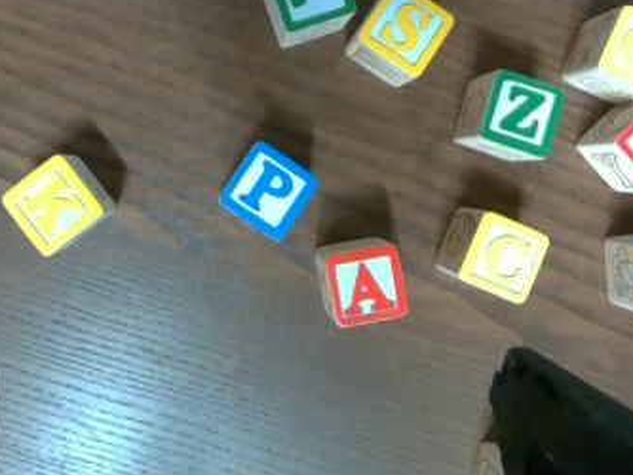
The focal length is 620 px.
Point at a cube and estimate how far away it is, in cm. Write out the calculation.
Pixel: (57, 202)
Edge pixels: (33, 171), (81, 234)
Span in the image = √((81 - 33)² + (234 - 171)²) = 79 px
Physical span ≈ 3.2 cm
Distance from the camera = focal length × physical span / span in the image = 620 × 3.2 / 79 = 25.1 cm
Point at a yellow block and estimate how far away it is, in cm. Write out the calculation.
Pixel: (506, 253)
Edge pixels: (490, 290), (518, 224)
Span in the image = √((518 - 490)² + (290 - 224)²) = 72 px
Physical span ≈ 2.9 cm
Distance from the camera = focal length × physical span / span in the image = 620 × 2.9 / 72 = 25.0 cm
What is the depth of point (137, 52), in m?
0.276
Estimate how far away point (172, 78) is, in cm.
27.6
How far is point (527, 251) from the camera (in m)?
0.248
